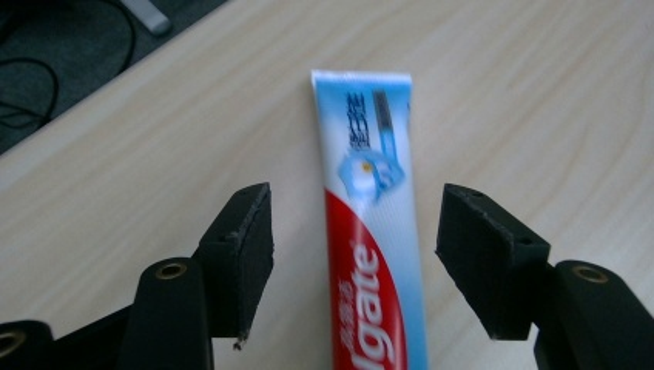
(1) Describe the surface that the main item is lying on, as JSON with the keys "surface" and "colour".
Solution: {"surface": "wood-grain tabletop", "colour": "light beige"}
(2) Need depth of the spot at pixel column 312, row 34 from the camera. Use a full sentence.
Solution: The z-distance from the camera to the spot at pixel column 312, row 34 is 21.8 centimeters.
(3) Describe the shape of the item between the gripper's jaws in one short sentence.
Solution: It is long and narrow, with a flat, straight edge at its far end.
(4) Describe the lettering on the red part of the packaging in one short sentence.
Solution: White lettering runs lengthwise along the red part, with large letters reading "lgate" in view and smaller characters beside them.
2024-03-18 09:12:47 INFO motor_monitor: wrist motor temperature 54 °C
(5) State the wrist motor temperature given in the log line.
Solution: The log line gives the wrist motor temperature as 54 °C.
